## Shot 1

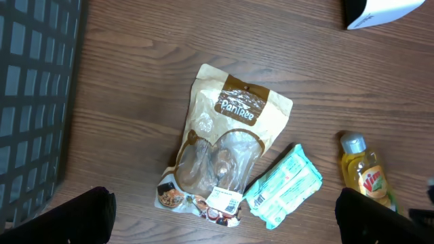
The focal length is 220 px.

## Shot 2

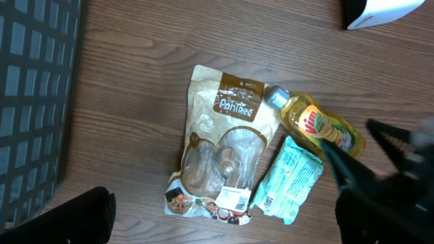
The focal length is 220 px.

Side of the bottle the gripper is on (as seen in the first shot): left
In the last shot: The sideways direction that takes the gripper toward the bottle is right.
